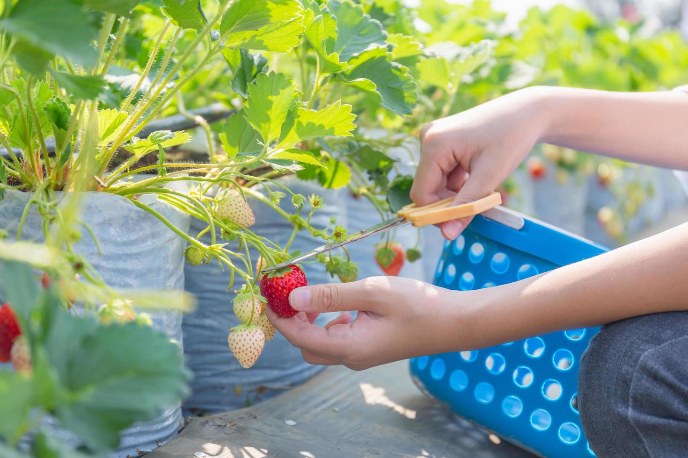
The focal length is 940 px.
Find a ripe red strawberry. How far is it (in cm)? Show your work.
Pixel: (282, 288)
Edges: (273, 311), (292, 265)
Span in pixels = sqrt((292 - 273)**2 + (311 - 265)**2) = 50 px
True span ~ 3.4 cm
Depth = focal length * true span / span in pixels = 940 * 3.4 / 50 = 63.9 cm
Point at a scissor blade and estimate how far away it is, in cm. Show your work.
Pixel: (344, 242)
Edges: (263, 271), (406, 219)
Span in pixels = sqrt((406 - 263)**2 + (271 - 219)**2) = 152 px
True span ~ 11.7 cm
Depth = focal length * true span / span in pixels = 940 * 11.7 / 152 = 72.4 cm
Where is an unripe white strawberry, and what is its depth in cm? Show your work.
Pixel: (246, 344)
Edges: (246, 325), (246, 368)
Span in pixels = 368 - 325 = 43 px
True span ~ 2.9 cm
Depth = focal length * true span / span in pixels = 940 * 2.9 / 43 = 63.4 cm
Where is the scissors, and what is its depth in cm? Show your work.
Pixel: (405, 219)
Edges: (263, 270), (500, 196)
Span in pixels = sqrt((500 - 263)**2 + (270 - 196)**2) = 248 px
True span ~ 19.3 cm
Depth = focal length * true span / span in pixels = 940 * 19.3 / 248 = 73.2 cm
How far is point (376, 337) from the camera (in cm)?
65.2
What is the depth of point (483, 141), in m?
0.741
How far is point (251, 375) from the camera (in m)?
0.834
